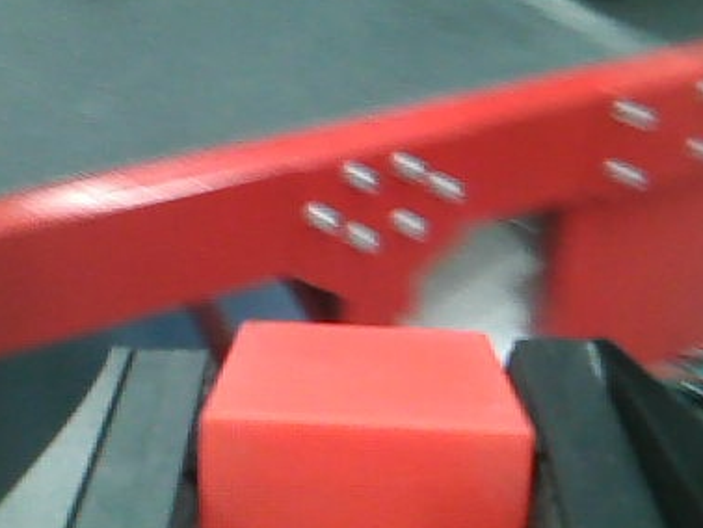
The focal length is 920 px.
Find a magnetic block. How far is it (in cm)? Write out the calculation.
Location: (365, 484)
Endpoints: (199, 477), (530, 477)
Size in pixels = 530 - 199 = 331 px
Real size ≈ 3.3 cm
Depth = focal length * real size / size in pixels = 920 * 3.3 / 331 = 9.2 cm
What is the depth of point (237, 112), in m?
0.72
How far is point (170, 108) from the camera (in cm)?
72.6
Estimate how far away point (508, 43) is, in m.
0.84
